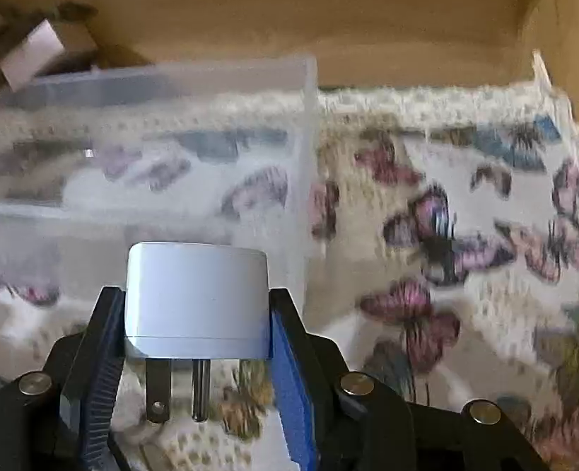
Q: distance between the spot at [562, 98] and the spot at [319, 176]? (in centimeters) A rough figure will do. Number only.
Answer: 20
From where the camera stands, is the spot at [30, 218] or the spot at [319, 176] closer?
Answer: spot at [30, 218]
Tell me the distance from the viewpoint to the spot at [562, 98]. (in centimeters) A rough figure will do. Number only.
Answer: 28
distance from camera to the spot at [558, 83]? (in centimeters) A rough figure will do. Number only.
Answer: 30
